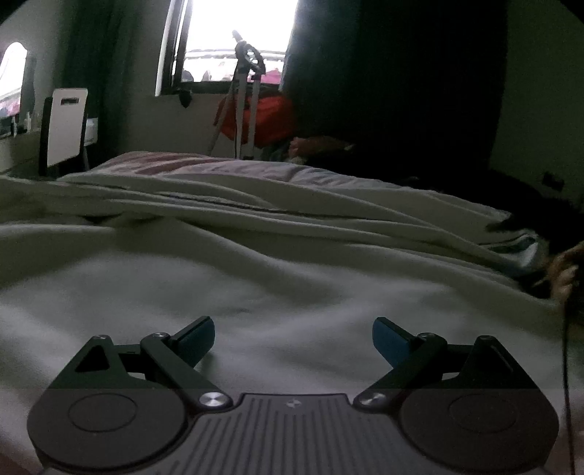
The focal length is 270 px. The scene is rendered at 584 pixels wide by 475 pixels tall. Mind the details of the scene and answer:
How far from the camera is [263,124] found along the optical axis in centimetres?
115.2

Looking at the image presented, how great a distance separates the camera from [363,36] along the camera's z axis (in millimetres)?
1149

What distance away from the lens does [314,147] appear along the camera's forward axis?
4.151 feet

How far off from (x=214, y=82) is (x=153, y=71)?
0.427 meters

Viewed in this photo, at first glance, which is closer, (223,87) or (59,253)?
(59,253)

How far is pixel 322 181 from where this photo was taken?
55.0cm

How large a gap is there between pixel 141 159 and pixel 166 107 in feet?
4.043

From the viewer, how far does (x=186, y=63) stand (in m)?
1.392

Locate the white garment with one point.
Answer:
(226, 278)

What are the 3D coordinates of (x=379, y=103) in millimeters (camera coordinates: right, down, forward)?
(483, -878, 1346)

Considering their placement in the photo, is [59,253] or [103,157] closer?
[59,253]

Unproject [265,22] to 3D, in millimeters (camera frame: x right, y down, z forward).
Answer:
(-197, -1530, 1294)

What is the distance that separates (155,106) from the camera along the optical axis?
1368 millimetres

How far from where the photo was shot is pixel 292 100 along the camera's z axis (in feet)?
4.233

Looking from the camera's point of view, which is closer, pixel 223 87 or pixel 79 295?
pixel 79 295

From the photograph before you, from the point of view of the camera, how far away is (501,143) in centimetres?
147.0

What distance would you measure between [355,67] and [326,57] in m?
0.173

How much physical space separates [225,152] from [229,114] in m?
0.310
